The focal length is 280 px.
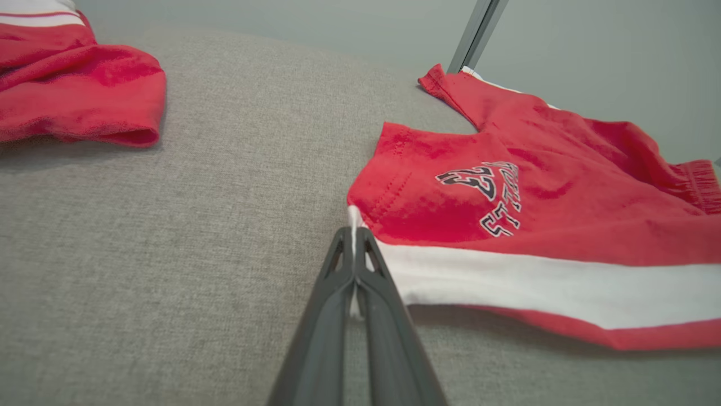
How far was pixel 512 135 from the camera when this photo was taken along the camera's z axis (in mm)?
234

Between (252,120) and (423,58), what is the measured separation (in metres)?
0.549

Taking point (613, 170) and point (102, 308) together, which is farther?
point (613, 170)

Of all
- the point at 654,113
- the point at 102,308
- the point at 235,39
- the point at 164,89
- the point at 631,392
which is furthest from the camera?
the point at 654,113

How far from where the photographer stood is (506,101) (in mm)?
271

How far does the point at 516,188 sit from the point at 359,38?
541 mm

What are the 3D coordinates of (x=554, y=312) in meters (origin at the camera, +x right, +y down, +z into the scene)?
(0.088, 0.052, 0.124)

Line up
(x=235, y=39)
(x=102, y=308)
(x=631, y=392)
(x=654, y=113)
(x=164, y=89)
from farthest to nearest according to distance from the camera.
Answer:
(x=654, y=113) > (x=235, y=39) > (x=164, y=89) > (x=631, y=392) > (x=102, y=308)

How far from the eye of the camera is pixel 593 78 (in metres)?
0.670

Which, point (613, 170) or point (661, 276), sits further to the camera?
point (613, 170)

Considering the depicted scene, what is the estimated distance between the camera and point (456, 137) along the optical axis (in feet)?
0.654

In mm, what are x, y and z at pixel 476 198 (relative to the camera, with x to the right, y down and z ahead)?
(57, 1, 137)

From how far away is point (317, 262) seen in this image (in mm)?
133

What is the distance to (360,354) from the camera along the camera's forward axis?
11.1 cm

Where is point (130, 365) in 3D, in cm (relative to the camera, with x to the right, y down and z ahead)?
(-8.1, 6.0, 9.5)

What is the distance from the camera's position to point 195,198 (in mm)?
141

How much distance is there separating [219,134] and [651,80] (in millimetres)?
1006

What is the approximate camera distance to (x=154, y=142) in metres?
0.151

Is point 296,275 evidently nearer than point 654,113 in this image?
Yes

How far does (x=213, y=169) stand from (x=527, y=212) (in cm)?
18.1

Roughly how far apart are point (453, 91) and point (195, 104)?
0.233 meters

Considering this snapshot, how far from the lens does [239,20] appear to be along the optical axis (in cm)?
54.7

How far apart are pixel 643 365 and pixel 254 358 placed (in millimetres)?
195
